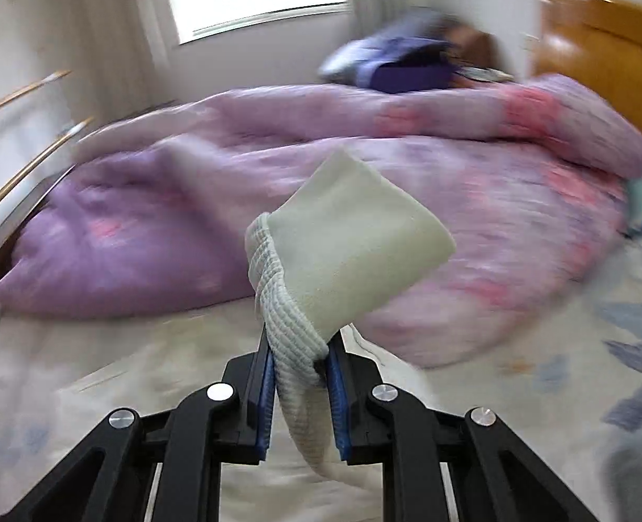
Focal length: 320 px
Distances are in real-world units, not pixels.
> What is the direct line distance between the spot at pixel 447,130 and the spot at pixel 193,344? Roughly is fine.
About 676 millimetres.
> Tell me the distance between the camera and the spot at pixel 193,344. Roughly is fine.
It's 515 millimetres away.
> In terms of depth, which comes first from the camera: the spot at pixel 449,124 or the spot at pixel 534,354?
The spot at pixel 534,354 is nearer the lens.
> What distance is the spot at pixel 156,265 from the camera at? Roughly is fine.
Roughly 559 millimetres from the viewpoint.
